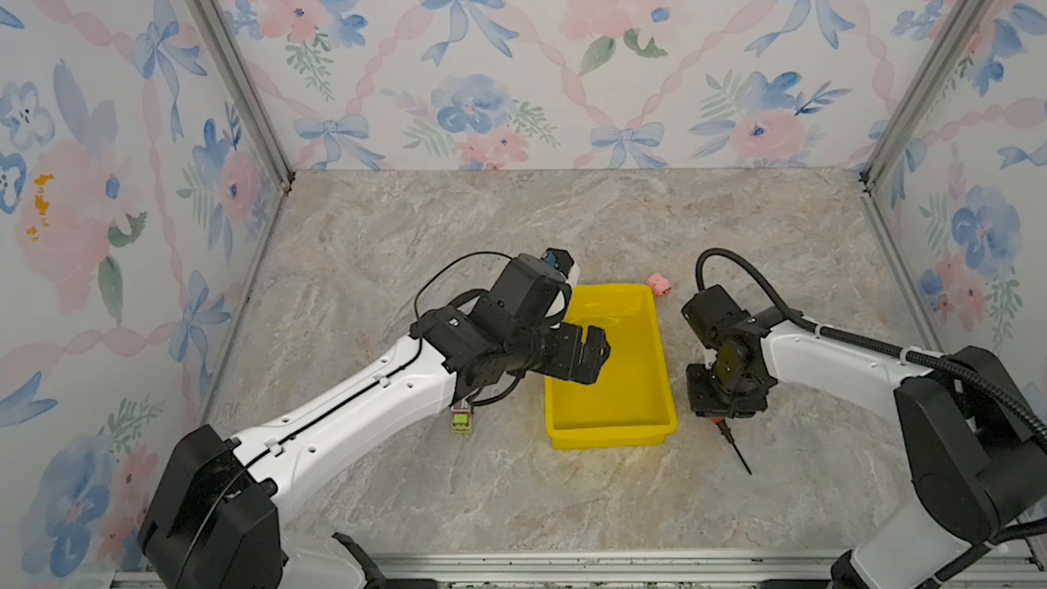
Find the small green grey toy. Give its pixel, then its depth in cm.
(462, 412), 88.9 cm
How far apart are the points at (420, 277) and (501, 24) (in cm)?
44.9
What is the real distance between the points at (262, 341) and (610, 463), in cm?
58.4
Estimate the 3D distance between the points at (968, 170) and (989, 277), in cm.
18.2
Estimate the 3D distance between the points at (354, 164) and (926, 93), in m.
1.062
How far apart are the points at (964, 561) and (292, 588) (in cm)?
59.7
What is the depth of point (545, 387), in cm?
86.7
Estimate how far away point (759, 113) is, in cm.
115.1
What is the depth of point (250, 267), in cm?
115.0
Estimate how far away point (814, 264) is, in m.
1.089
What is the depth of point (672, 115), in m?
1.151
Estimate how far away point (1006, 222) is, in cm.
91.5
